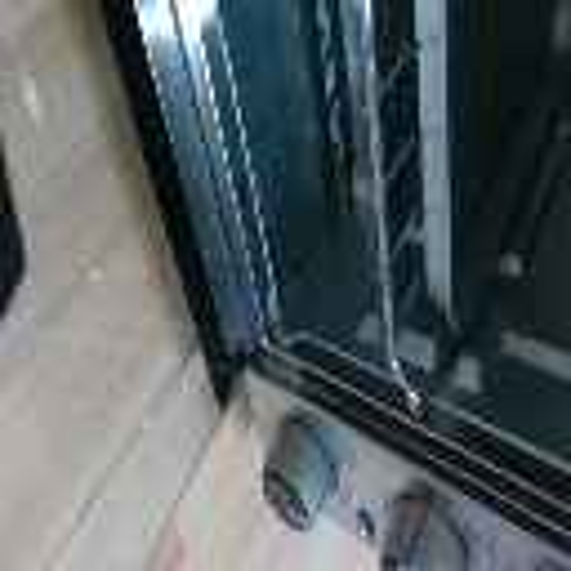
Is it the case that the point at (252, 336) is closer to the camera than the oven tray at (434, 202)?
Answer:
no
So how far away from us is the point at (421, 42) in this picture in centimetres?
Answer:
18.1
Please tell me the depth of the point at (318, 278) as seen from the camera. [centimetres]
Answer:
28.4
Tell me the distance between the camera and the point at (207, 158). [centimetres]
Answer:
22.3
